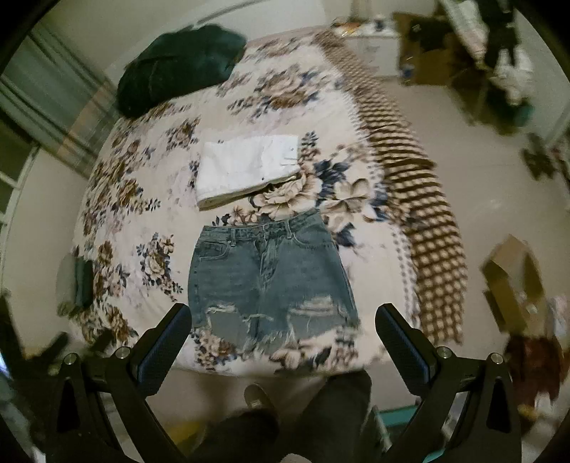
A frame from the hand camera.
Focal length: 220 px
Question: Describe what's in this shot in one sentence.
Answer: A wide-angle view down onto a bed with a floral cover, with ripped denim and a folded white cloth laid on it, and black gripper fingers in the foreground.

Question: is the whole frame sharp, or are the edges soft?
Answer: Edges are blurry, middle is sharper.

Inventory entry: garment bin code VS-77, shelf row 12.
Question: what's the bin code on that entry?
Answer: VS-77

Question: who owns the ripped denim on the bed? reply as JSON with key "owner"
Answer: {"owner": "can't tell from the photo"}

Question: Along the viewing direction, how far away is the floral bedspread @ <143, 221>? I need it in centimetres. Leave out the unit.
Answer: 75.2

